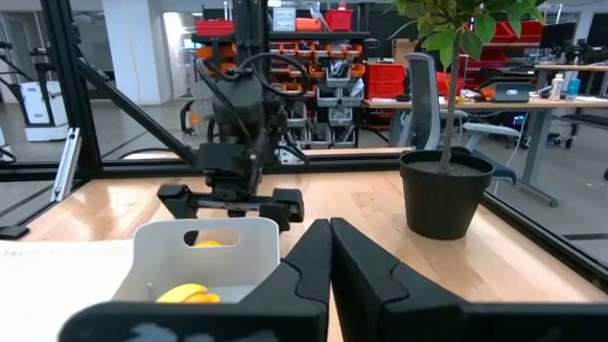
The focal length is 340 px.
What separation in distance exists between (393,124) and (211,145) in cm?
226.4

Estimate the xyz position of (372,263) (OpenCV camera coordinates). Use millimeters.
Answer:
(15, 20, 72)

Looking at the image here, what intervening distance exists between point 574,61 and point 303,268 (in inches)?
177.50

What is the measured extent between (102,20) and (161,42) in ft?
2.693

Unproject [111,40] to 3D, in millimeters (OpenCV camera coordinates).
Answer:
(-2777, -1880, 4738)

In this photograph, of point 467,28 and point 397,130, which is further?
point 397,130

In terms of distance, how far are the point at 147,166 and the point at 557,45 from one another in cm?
441.7

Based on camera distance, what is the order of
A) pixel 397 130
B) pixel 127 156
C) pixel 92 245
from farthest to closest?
pixel 397 130 > pixel 127 156 > pixel 92 245

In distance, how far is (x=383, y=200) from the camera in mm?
604

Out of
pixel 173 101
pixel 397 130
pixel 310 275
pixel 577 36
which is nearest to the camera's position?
pixel 310 275

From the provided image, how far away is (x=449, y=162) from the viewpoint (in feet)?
1.668

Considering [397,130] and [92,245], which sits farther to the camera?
[397,130]

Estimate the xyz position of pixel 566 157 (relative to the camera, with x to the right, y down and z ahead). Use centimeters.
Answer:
(277.9, -14.4, 361.5)

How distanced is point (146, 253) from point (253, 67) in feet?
0.904

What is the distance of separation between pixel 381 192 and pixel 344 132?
1.711 m

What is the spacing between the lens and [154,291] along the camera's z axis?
33.0 centimetres

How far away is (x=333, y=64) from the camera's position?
7.067 ft

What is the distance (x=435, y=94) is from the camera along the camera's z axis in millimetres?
1766

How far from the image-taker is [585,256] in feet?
1.320

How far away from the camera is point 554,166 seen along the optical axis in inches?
130.50

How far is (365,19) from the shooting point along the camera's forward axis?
3417mm

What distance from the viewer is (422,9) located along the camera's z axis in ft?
1.344

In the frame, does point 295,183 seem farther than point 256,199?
Yes
